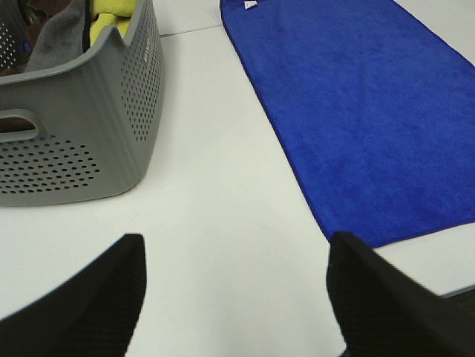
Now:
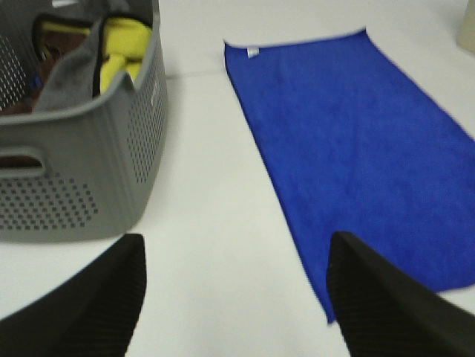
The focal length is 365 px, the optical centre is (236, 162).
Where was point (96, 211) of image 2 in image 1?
[97, 171]
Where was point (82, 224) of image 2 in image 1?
[84, 185]
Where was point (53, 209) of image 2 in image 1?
[53, 171]
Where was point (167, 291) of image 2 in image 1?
[176, 246]
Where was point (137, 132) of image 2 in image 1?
[132, 88]
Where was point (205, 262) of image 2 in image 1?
[212, 217]
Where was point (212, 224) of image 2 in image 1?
[217, 180]
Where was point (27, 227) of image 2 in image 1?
[29, 191]
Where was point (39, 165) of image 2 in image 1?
[33, 127]
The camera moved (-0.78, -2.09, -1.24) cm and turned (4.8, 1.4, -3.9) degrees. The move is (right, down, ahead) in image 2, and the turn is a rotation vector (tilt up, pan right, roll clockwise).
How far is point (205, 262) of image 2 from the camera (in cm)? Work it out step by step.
Same point in image 1: (212, 217)
Lens distortion: small
Corrected for the turn = (212, 217) rotated by (-4.8, -1.4, 3.9) degrees = (198, 247)
Disparity in y = 247 - 262 = -15 px
Pixels from centre = 247 - 162 = 85 px
Depth = (focal length * move down - pixels from centre * move ahead) / disparity = (365 * (-2.09) - 85 * (-1.24)) / (-15) = (-762.85 - (-105.4)) / (-15) = -657.45 / (-15) = 43.8 cm
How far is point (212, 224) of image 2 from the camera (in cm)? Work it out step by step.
Same point in image 1: (217, 180)
Lens distortion: small
Corrected for the turn = (217, 180) rotated by (-4.8, -1.4, 3.9) degrees = (206, 209)
Disparity in y = 209 - 224 = -15 px
Pixels from centre = 209 - 162 = 47 px
Depth = (focal length * move down - pixels from centre * move ahead) / disparity = (365 * (-2.09) - 47 * (-1.24)) / (-15) = (-762.85 - (-58.28)) / (-15) = -704.57 / (-15) = 47.0 cm
